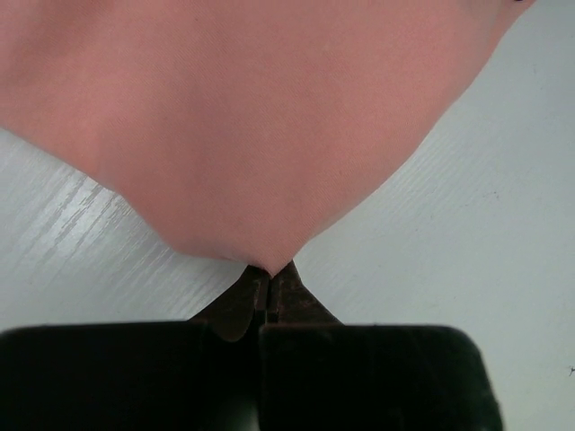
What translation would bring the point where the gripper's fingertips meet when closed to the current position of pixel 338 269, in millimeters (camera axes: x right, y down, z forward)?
(30, 8, 24)

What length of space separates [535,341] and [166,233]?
0.248 metres

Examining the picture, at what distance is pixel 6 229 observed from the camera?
128mm

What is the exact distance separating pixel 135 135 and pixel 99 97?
0.050 feet

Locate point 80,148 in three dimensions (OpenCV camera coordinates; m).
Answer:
(-0.069, -0.024, 0.115)

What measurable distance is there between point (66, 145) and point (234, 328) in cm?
8.8

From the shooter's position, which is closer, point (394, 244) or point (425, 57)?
point (425, 57)

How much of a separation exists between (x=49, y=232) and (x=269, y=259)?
0.086 meters

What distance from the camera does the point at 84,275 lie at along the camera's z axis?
0.141 metres

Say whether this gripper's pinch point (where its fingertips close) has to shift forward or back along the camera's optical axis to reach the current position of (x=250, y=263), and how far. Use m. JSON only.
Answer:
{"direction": "back", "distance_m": 0.028}

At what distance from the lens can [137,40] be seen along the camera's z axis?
10.4cm

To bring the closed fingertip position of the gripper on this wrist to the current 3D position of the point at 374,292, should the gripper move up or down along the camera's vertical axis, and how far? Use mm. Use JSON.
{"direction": "down", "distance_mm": 21}

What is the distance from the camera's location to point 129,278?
0.147 metres

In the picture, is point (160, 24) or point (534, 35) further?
point (534, 35)

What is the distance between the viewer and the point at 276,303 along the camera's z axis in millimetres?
91

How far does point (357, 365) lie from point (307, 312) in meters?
0.054

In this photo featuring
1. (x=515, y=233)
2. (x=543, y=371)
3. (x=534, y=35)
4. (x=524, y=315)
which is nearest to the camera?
(x=534, y=35)

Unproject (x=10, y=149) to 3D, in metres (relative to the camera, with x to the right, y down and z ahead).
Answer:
(-0.097, -0.025, 0.121)

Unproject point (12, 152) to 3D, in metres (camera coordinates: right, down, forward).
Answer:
(-0.097, -0.024, 0.121)

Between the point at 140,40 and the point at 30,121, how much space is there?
0.145ft

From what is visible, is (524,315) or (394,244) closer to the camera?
(394,244)

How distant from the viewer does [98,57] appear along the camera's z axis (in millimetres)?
106

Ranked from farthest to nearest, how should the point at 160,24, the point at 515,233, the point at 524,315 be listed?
the point at 524,315, the point at 515,233, the point at 160,24

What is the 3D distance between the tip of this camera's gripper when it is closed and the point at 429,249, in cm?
8.6

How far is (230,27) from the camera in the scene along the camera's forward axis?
10.1 centimetres

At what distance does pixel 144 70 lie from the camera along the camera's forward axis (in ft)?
0.350

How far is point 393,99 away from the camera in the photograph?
0.375ft
